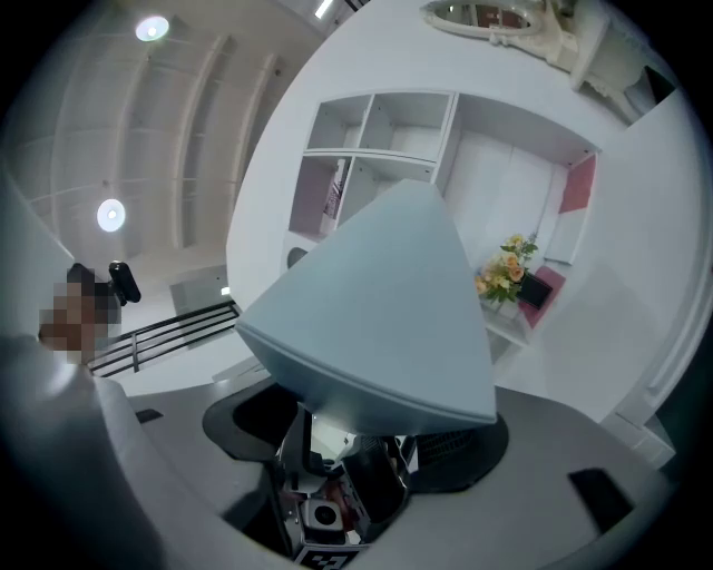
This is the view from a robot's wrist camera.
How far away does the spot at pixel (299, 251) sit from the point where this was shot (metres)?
Around 0.840 metres
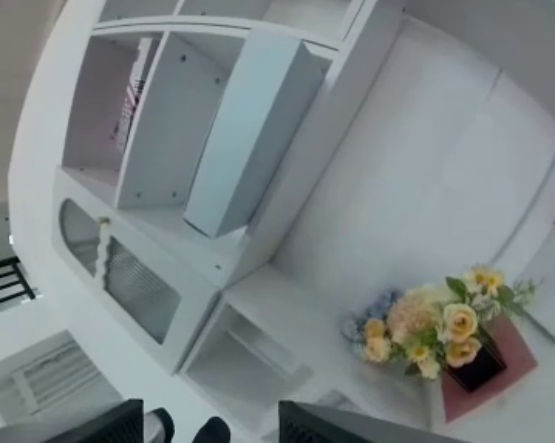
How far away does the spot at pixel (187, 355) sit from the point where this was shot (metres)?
Around 0.444 metres
